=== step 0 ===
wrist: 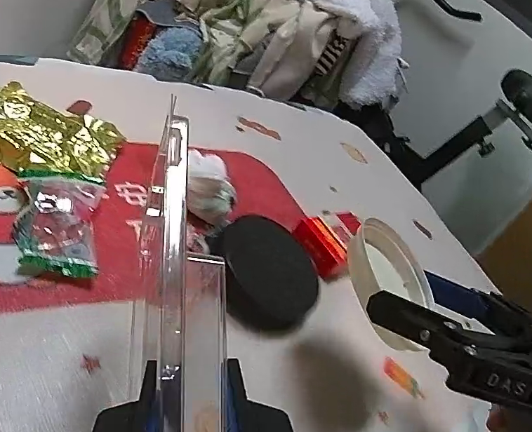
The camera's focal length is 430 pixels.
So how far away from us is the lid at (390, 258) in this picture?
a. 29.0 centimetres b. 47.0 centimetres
a. 29.0 centimetres

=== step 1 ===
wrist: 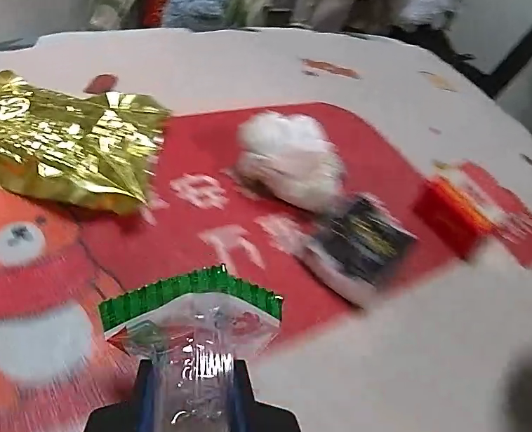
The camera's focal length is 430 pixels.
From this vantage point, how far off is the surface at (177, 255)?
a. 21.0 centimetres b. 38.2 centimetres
a. 21.0 centimetres

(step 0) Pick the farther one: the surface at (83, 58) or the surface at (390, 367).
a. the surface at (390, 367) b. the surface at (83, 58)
b. the surface at (83, 58)

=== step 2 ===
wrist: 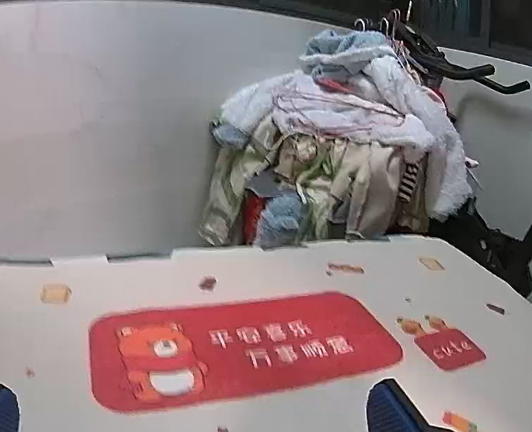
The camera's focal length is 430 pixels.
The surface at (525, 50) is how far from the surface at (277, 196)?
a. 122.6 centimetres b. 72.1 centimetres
a. 122.6 centimetres

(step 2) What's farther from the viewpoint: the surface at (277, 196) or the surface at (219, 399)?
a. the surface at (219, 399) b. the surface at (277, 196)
b. the surface at (277, 196)

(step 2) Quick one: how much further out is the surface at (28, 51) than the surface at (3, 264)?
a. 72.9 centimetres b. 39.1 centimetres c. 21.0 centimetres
b. 39.1 centimetres

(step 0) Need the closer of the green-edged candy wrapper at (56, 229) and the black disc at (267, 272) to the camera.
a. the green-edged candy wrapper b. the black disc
a. the green-edged candy wrapper

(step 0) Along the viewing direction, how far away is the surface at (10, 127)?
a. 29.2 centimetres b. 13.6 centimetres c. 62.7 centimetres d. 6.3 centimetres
a. 29.2 centimetres

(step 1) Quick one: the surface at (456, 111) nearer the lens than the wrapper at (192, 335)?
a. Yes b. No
b. No

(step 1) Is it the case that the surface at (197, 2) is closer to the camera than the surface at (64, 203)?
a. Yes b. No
b. No

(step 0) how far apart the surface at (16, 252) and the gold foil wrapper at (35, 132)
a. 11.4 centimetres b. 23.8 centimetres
a. 11.4 centimetres

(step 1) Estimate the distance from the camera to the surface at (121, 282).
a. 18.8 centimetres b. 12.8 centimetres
a. 18.8 centimetres

